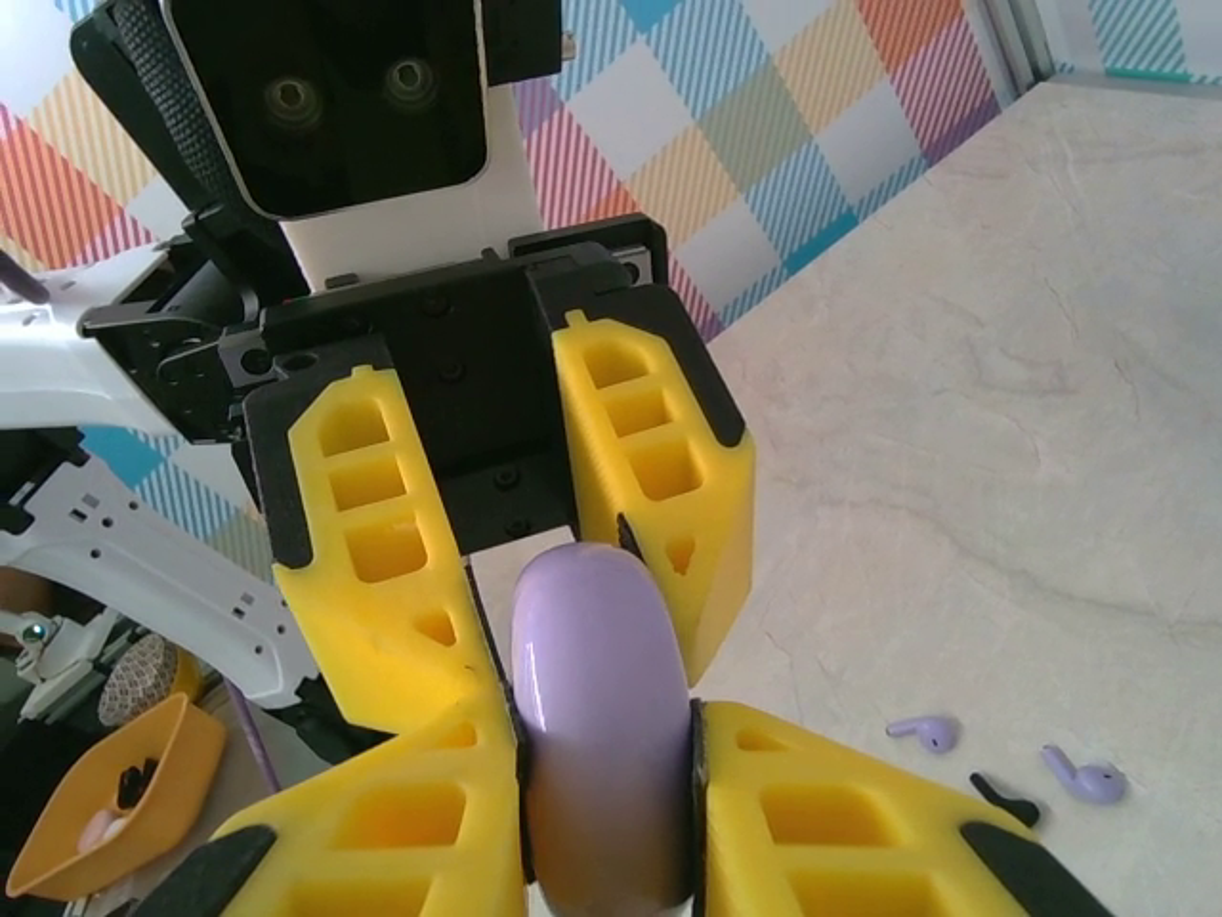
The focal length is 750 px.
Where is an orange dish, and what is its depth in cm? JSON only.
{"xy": [105, 805], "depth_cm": 83.3}
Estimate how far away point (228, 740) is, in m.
0.817
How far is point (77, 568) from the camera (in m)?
0.431
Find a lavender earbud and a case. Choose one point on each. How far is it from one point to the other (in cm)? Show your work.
Lavender earbud: pixel (927, 726), depth ≈ 37.1 cm
Case: pixel (596, 690), depth ≈ 7.9 cm
Gap in the image plane ≈ 19.5 cm
Depth gap = 37.1 - 7.9 = 29.2 cm
Straight-line distance = √(gap in the image plane² + depth gap²) = √(19.5² + 29.2²) = 35.1 cm
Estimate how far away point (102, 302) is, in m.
0.261
